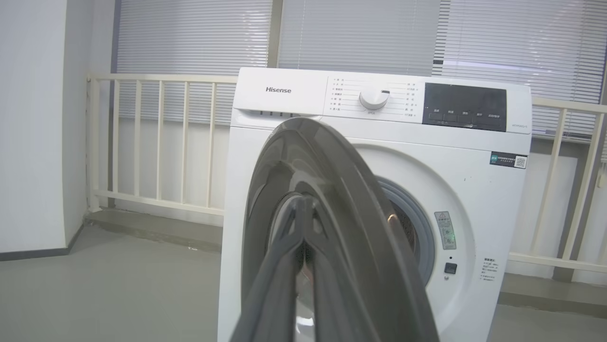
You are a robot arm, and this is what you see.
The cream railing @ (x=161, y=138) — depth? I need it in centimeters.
Depth: 121.0cm.
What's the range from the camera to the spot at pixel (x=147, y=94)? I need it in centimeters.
Roughly 123.0cm from the viewpoint.
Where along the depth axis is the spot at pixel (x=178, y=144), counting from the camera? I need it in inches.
Depth: 47.4in.
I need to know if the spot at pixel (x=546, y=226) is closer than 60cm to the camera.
no
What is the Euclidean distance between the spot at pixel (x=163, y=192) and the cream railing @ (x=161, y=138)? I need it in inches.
Straight line: 11.5in.
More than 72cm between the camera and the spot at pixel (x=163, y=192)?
yes
